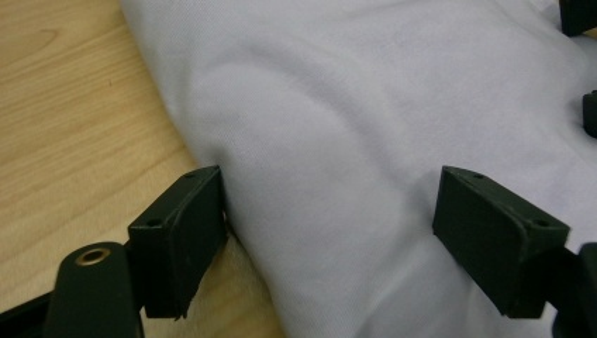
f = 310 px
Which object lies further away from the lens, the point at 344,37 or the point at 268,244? The point at 344,37.
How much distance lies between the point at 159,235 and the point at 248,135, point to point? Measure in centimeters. 4.1 cm.
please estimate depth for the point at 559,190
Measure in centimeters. 10.0 cm.
